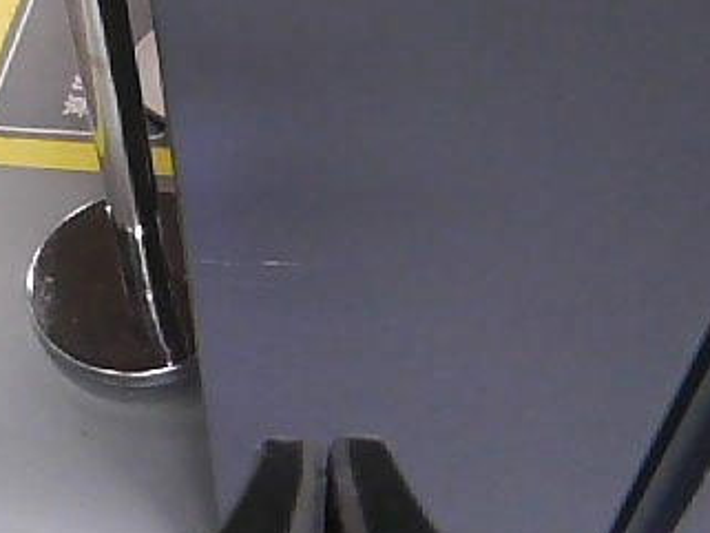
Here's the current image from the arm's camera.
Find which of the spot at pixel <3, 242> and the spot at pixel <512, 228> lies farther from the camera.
the spot at pixel <3, 242>
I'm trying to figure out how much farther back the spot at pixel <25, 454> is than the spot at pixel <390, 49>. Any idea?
70.5 centimeters
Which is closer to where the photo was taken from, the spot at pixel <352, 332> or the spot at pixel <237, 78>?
the spot at pixel <237, 78>
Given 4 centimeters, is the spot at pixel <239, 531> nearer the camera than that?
no
